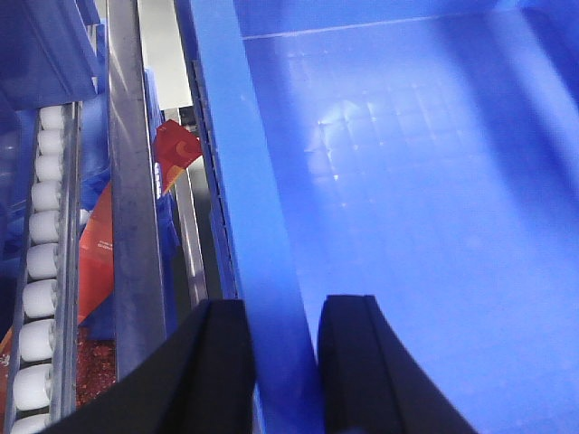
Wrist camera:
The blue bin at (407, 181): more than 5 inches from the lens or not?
Yes
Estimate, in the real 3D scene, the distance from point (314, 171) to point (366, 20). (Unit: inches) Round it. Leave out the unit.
6
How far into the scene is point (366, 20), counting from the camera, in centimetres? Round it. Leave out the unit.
36
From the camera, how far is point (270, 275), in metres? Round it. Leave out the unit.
0.12
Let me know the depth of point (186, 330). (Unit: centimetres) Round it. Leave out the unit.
10
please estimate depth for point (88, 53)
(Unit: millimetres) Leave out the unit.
498
